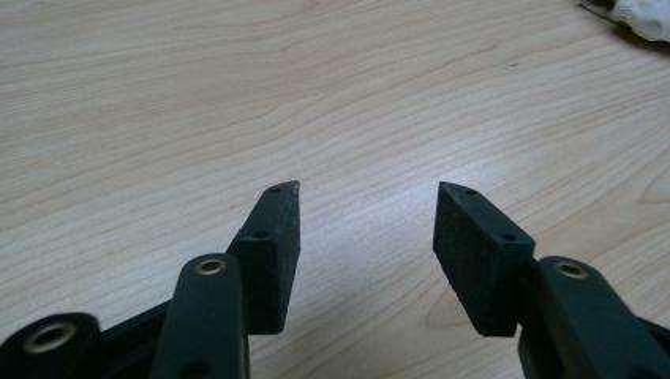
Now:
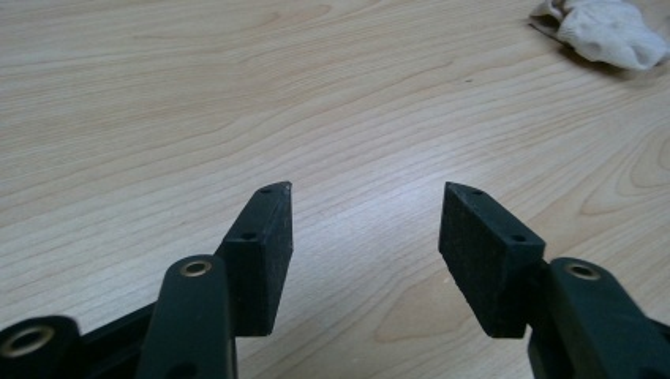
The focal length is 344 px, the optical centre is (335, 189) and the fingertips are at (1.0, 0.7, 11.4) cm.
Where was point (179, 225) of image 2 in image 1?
[228, 208]
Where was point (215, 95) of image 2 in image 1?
[258, 82]
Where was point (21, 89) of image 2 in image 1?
[77, 79]
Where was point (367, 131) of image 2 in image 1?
[410, 117]
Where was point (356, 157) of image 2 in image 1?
[400, 142]
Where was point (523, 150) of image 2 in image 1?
[576, 136]
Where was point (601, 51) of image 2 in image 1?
[662, 29]
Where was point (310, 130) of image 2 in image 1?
[353, 116]
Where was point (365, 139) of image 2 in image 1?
[409, 125]
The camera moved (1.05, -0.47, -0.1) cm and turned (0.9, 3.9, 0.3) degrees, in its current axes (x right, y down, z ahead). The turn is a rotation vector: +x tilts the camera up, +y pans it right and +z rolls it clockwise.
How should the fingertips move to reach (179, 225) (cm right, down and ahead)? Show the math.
In image 1: (228, 208)
Lens distortion: small
With the camera's turn undone = (228, 208) rotated by (-0.9, -3.9, -0.3) degrees = (202, 215)
Parallax in x = 202 - 179 = 23 px
Pixels from centre = 202 - 335 = -133 px
Depth = (focal length * move right - pixels from centre * move ahead) / parallax = (344 * 1.05 - (-133) * (-0.1)) / 23 = (361.2 - 13.3) / 23 = 347.9 / 23 = 15.1 cm
Right of the camera = (x - centre x) * depth / focal length = (179 - 335) * 15.1 / 344 = -6.8 cm
Down from the camera = (y - centre y) * depth / focal length = (225 - 189) * 15.1 / 344 = 1.6 cm
Offset = (right, down, depth) - fingertips = (-6.8, 1.6, 15.1) - (1.0, 0.7, 11.4) = (-7.8, 0.9, 3.7) cm
Would the fingertips close on that exact spot? no
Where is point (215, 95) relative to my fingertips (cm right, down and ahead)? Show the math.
In image 1: (258, 82)
Lens distortion: small
With the camera's turn undone = (258, 82) rotated by (-0.9, -3.9, -0.3) degrees = (233, 87)
Parallax in x = 233 - 215 = 18 px
Pixels from centre = 233 - 335 = -102 px
Depth = (focal length * move right - pixels from centre * move ahead) / parallax = (344 * 1.05 - (-102) * (-0.1)) / 18 = (361.2 - 10.2) / 18 = 351 / 18 = 19.5 cm
Right of the camera = (x - centre x) * depth / focal length = (215 - 335) * 19.5 / 344 = -6.8 cm
Down from the camera = (y - centre y) * depth / focal length = (95 - 189) * 19.5 / 344 = -5.3 cm
Offset = (right, down, depth) - fingertips = (-6.8, -5.3, 19.5) - (1.0, 0.7, 11.4) = (-7.8, -6.0, 8.1) cm
Would the fingertips close on that exact spot? no
